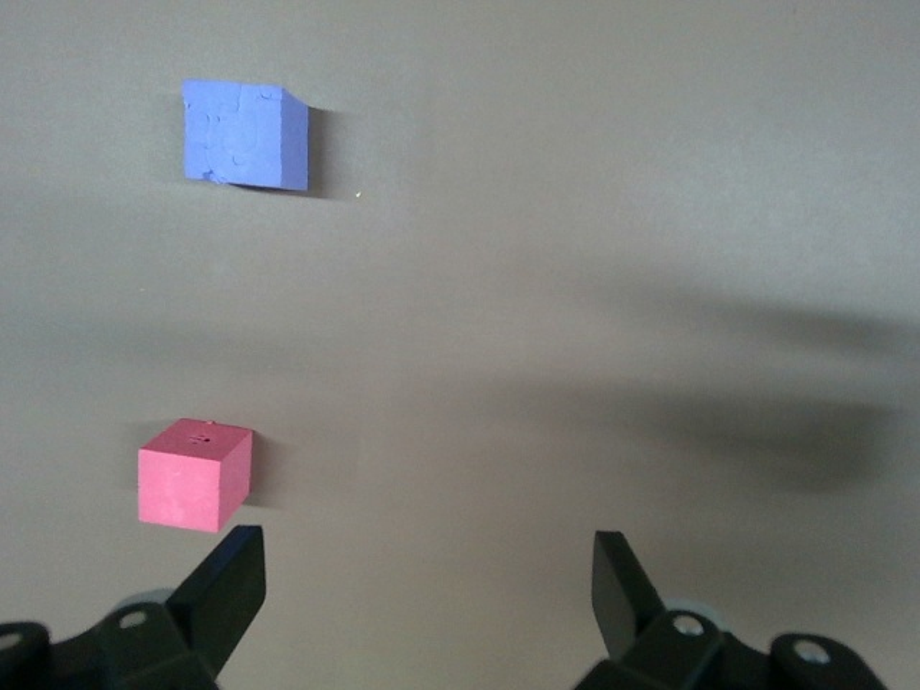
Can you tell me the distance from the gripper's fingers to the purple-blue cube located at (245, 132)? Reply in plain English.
About 0.293 metres from the purple-blue cube located at (245, 132).

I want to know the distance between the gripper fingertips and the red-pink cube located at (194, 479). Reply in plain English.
It measures 0.303 metres.

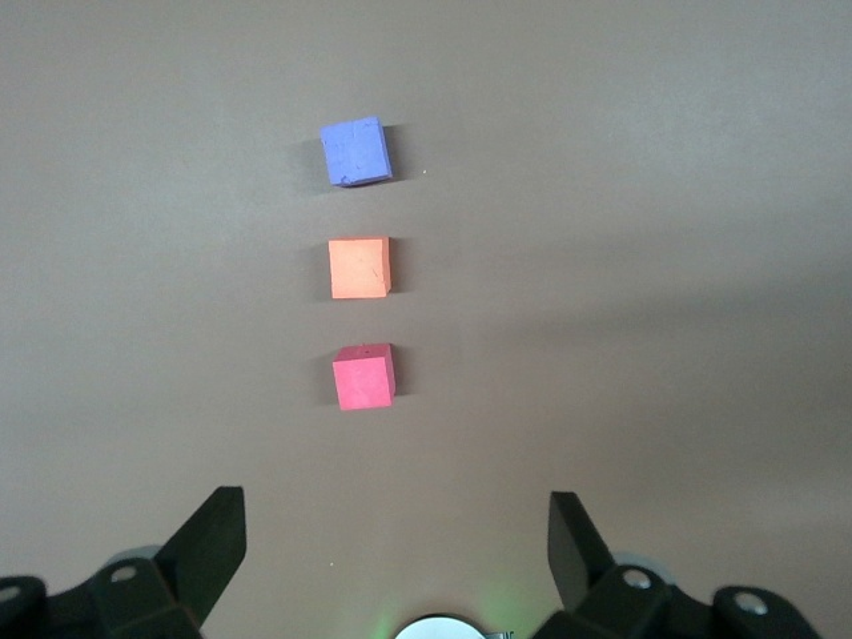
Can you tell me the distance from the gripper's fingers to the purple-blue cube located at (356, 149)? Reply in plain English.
About 0.446 metres from the purple-blue cube located at (356, 149).

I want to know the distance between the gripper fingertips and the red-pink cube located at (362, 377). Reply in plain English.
It measures 0.429 metres.

